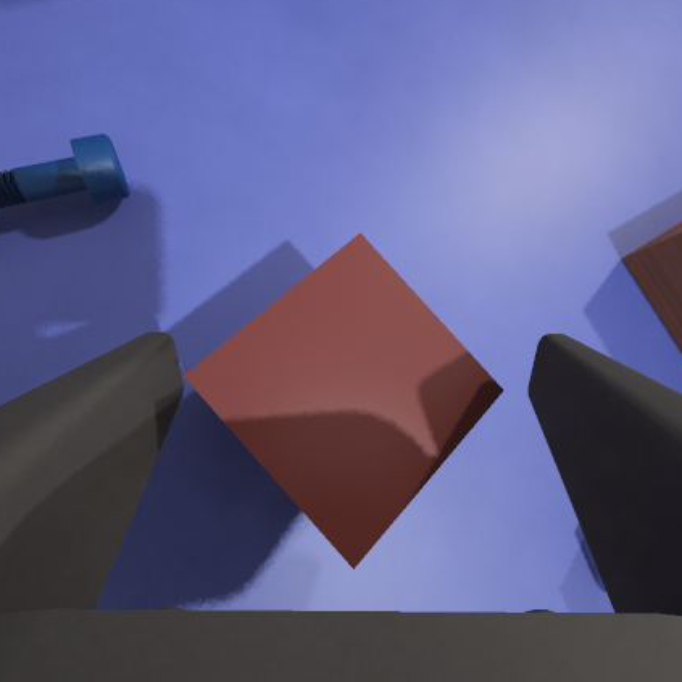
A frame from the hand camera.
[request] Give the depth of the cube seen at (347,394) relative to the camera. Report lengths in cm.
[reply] 9.5 centimeters
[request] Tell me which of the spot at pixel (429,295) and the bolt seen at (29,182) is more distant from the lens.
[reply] the spot at pixel (429,295)
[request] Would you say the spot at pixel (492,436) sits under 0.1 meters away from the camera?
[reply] nope
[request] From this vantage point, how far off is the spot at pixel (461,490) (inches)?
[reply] 5.8 inches
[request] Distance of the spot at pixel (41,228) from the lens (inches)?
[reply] 5.3 inches
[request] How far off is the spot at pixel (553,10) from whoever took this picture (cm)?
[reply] 19.9 centimeters
